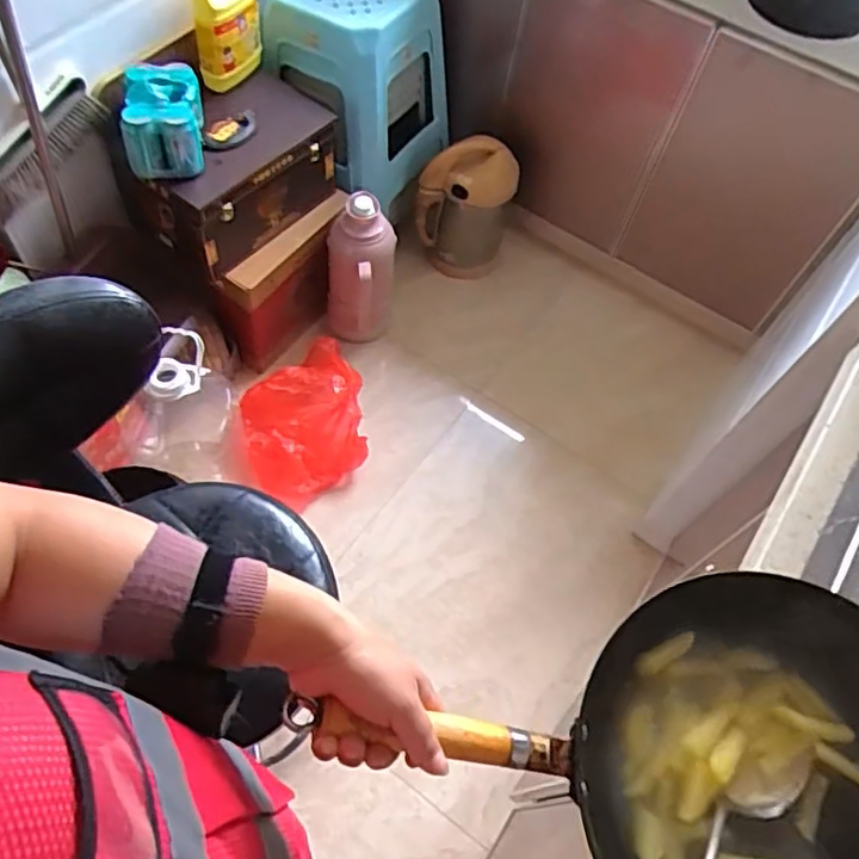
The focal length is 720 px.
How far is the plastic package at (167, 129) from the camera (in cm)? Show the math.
Edges: (162, 65), (162, 180)
True size ≈ 21.1 cm
Apparent size = 180 − 65 = 115 px
Distance = focal length × true size / apparent size = 720 × 21.1 / 115 = 132.1 cm
